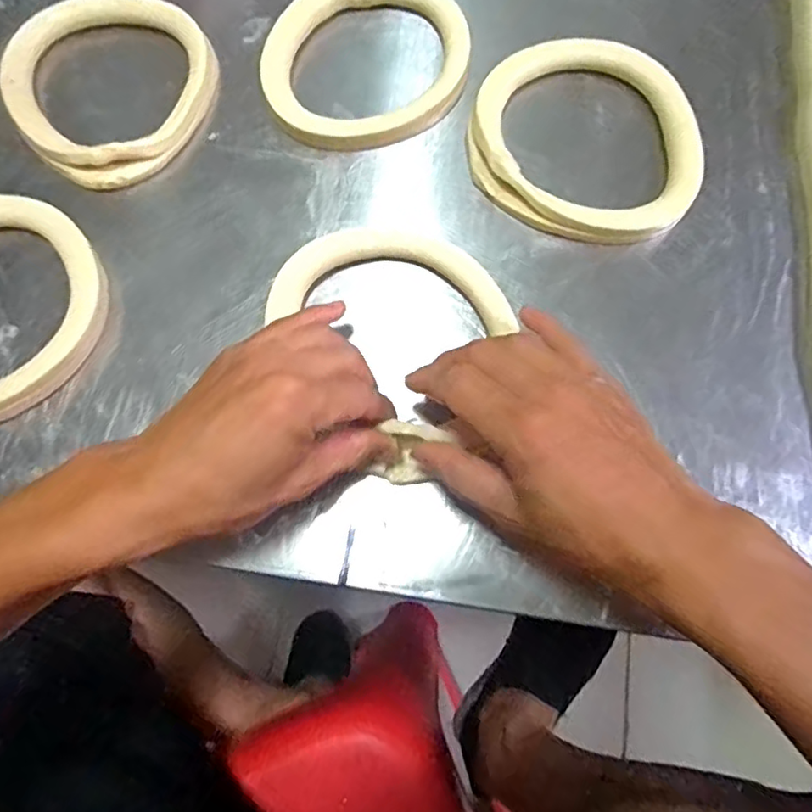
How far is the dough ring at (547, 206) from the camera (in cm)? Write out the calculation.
Endpoints: (468, 141), (702, 141)
Real size ≈ 16.4 cm
Apparent size = 702 - 468 = 234 px
Focal length ≈ 590 px
Depth = focal length × real size / apparent size = 590 × 16.4 / 234 = 41.4 cm
